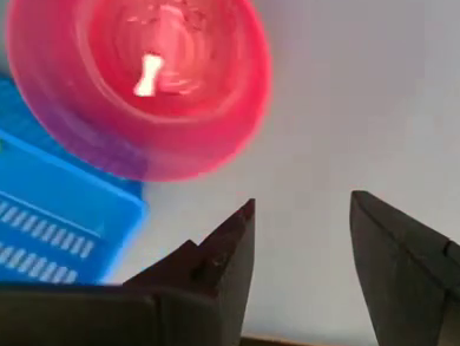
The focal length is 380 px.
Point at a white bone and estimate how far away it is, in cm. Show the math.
Pixel: (153, 63)
Endpoints: (143, 96), (155, 54)
Size in pixels = sqrt((155 - 143)^2 + (96 - 54)^2) = 44 px
Real size ≈ 2.5 cm
Distance from the camera = focal length * real size / size in pixels = 380 * 2.5 / 44 = 21.6 cm
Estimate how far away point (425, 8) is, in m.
0.195
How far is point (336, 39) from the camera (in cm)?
20.5
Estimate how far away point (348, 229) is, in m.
0.270
